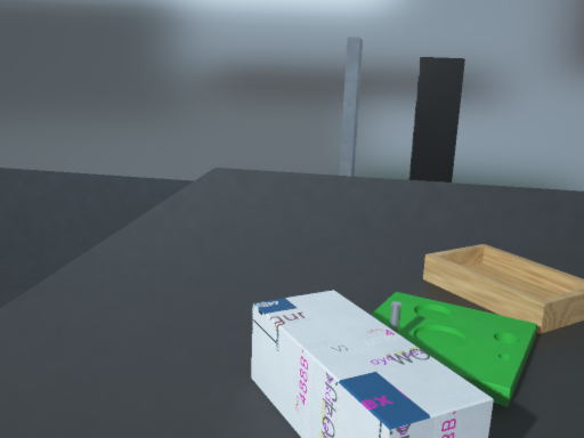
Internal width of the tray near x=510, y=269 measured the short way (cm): 5.4
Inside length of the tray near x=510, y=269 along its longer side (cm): 9.7
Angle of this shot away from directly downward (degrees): 75
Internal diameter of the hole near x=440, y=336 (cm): 3.2
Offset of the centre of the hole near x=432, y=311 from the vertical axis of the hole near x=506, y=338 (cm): 5.1
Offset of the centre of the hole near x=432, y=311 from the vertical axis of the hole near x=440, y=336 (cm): 3.7
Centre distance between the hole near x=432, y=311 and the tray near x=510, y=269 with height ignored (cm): 8.9
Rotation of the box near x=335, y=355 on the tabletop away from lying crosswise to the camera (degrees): 63
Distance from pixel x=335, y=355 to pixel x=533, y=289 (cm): 25.0
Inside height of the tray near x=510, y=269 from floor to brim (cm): 1.4
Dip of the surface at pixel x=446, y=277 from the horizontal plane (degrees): 90
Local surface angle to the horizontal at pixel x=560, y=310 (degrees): 90
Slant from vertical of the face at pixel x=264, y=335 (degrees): 0
